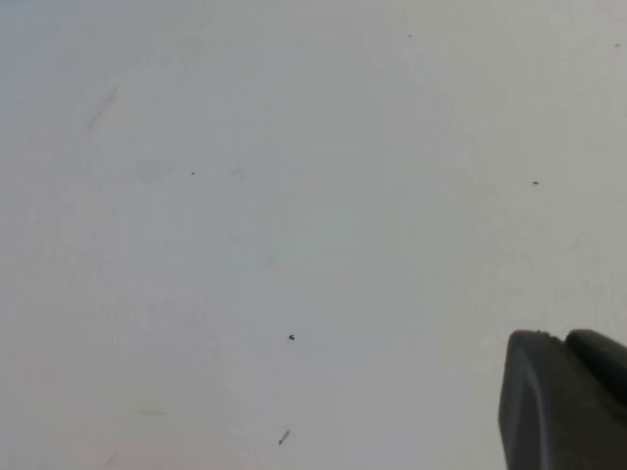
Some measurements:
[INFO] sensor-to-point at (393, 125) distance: 40.8 cm
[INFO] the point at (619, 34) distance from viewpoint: 45.4 cm
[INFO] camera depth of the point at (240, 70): 47.2 cm
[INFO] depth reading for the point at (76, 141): 42.6 cm
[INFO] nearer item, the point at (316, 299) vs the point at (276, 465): the point at (276, 465)
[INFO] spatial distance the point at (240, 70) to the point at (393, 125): 13.3 cm
